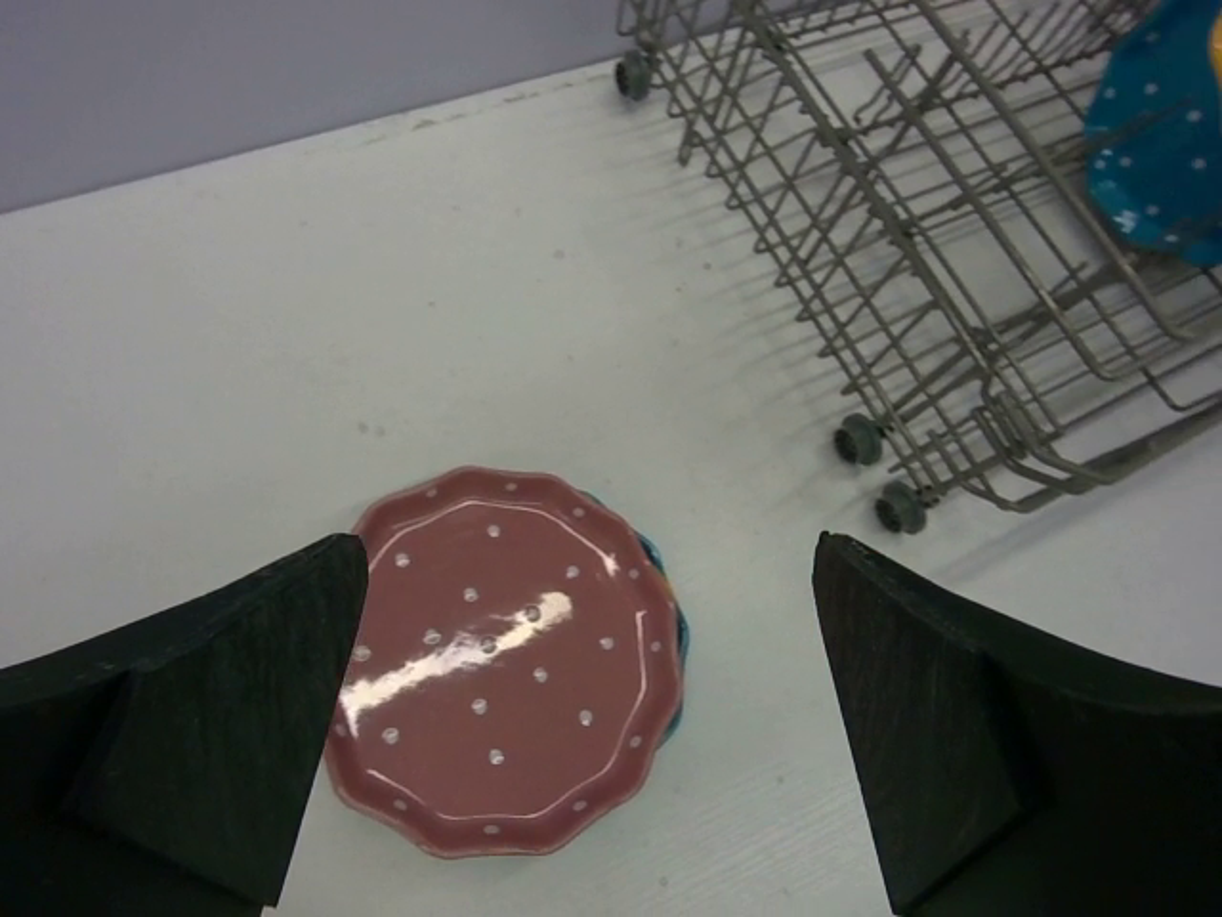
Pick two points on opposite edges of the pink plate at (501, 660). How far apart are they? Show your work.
Actual size ≈ 19.0 cm
Edge pixels: (486, 855), (537, 472)
Apparent size = √((537 - 486)² + (855 - 472)²) = 386 px
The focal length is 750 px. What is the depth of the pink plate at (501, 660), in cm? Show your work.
Depth = focal length × actual size / apparent size = 750 × 19.0 / 386 = 36.9 cm
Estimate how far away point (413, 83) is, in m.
0.533
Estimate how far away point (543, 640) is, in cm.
39.1
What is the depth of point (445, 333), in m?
0.493
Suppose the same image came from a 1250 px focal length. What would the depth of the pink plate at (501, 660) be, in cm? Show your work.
Depth = focal length × actual size / apparent size = 1250 × 19.0 / 386 = 61.5 cm
